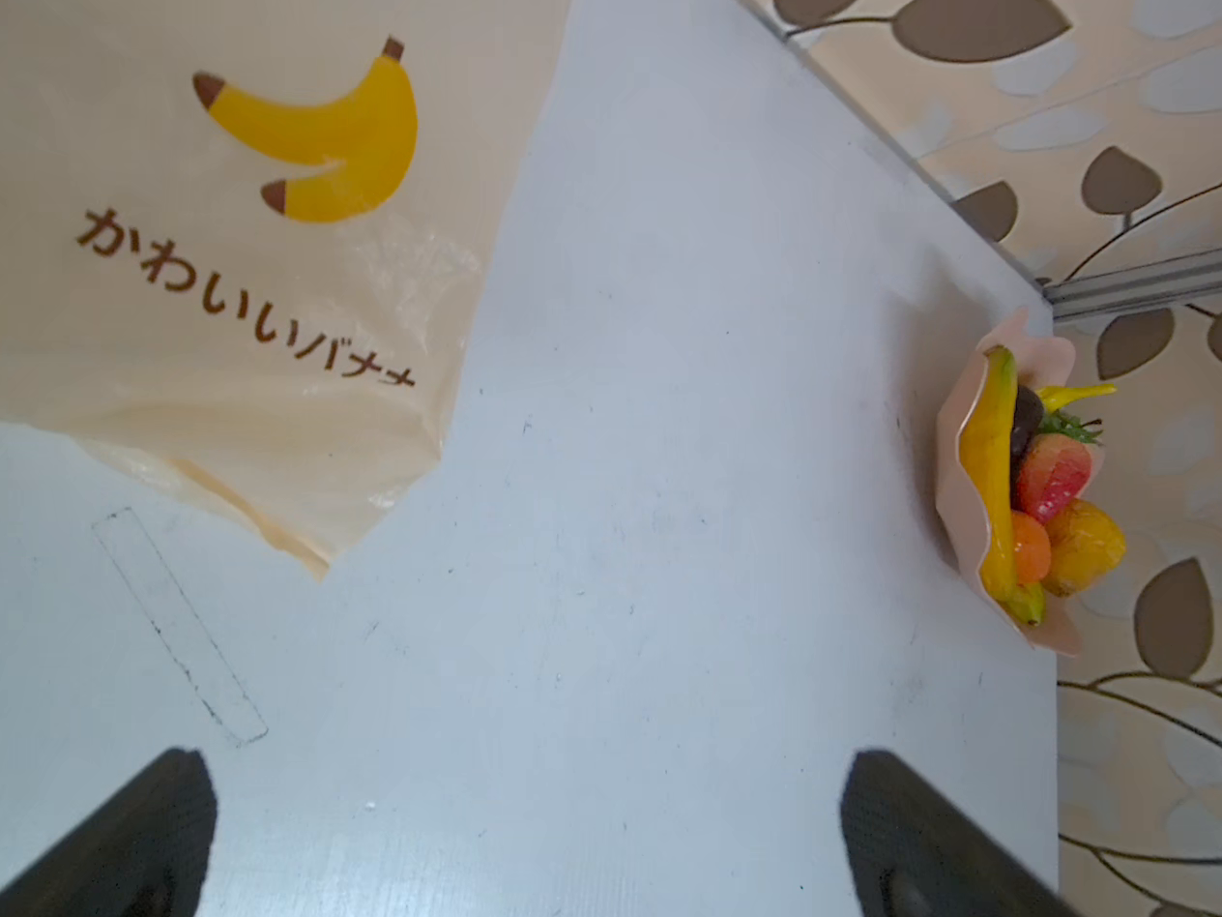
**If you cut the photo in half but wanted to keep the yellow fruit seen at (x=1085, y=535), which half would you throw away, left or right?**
Left

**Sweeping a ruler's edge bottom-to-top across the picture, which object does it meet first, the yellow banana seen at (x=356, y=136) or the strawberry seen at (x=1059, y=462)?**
The strawberry

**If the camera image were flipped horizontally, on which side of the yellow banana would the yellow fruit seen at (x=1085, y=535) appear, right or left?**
Left

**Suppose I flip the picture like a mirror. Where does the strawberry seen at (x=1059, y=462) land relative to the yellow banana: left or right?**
Left

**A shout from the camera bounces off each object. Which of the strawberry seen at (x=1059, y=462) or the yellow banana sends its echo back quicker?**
The yellow banana

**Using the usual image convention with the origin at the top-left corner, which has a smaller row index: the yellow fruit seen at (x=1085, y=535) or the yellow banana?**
The yellow banana

